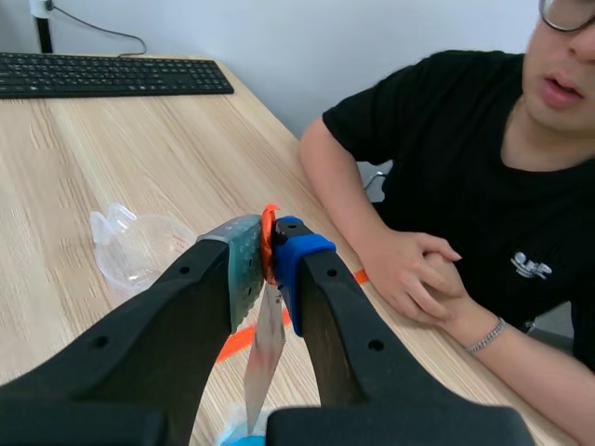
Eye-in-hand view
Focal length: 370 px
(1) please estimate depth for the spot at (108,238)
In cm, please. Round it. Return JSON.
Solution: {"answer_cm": 36}
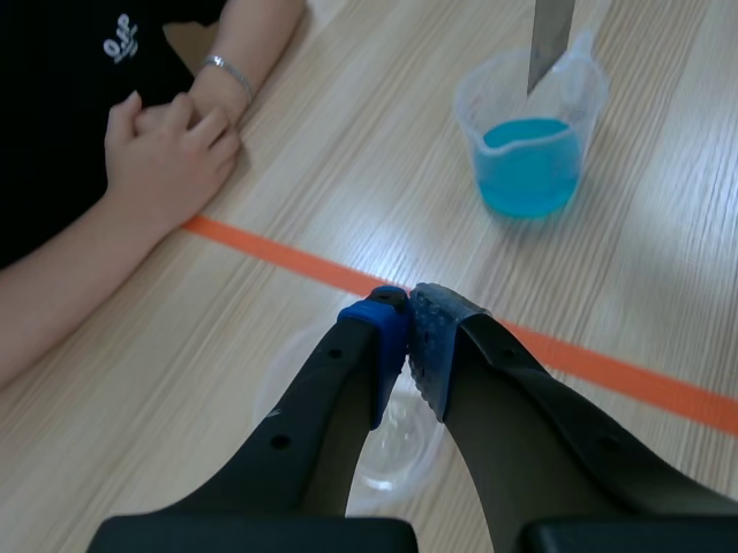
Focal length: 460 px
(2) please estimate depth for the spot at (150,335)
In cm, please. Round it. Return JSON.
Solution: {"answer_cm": 39}
